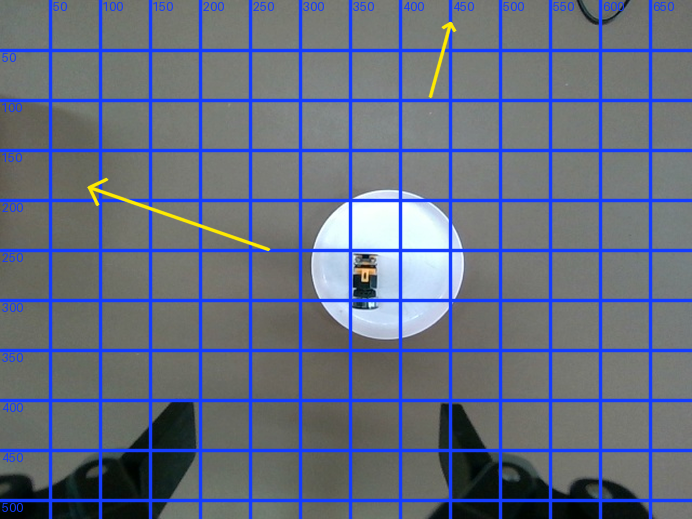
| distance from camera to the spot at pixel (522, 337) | 53.7 cm |
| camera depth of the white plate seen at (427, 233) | 51.3 cm |
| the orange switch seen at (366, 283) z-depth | 49.2 cm |
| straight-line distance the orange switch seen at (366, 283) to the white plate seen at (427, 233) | 10.0 cm |
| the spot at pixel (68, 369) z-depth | 57.0 cm |
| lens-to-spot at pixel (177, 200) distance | 52.7 cm |
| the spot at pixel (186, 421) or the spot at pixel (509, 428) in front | The spot at pixel (186, 421) |
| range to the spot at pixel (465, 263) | 52.5 cm |
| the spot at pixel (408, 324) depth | 53.3 cm |
